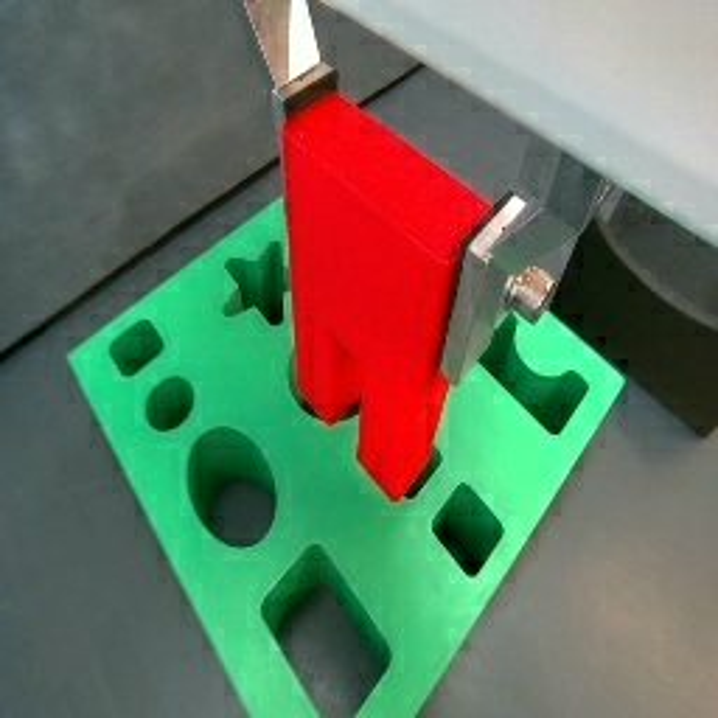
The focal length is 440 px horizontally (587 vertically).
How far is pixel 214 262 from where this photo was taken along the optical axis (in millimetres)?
293

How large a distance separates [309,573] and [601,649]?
0.519 feet

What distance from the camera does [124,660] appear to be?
0.229m

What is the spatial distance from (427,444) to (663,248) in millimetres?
293

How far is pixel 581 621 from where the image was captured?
0.238 meters

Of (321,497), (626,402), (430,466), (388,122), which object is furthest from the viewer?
(388,122)

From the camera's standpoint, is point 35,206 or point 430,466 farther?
point 35,206

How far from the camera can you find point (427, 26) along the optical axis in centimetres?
7.5

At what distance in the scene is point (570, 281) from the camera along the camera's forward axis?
1.038ft

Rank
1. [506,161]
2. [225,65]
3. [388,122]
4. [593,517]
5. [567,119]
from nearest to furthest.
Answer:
[567,119], [593,517], [225,65], [506,161], [388,122]

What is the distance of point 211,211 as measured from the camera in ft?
1.228

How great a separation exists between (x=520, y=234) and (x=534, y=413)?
0.197 m

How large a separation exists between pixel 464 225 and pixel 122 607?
0.239 meters

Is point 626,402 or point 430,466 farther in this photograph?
point 626,402

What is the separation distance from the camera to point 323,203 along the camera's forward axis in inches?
5.16

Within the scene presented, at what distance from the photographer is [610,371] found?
0.253 metres

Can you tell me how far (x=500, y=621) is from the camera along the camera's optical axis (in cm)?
23.7

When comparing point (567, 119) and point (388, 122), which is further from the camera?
point (388, 122)

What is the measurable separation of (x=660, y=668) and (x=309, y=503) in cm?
19.5

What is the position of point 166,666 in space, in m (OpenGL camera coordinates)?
(-0.096, -0.119, -0.228)

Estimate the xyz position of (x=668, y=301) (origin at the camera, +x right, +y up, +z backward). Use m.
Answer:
(0.197, 0.028, -0.268)

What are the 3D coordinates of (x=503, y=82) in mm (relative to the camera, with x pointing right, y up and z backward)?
(25, 34, -70)

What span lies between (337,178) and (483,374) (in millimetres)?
158
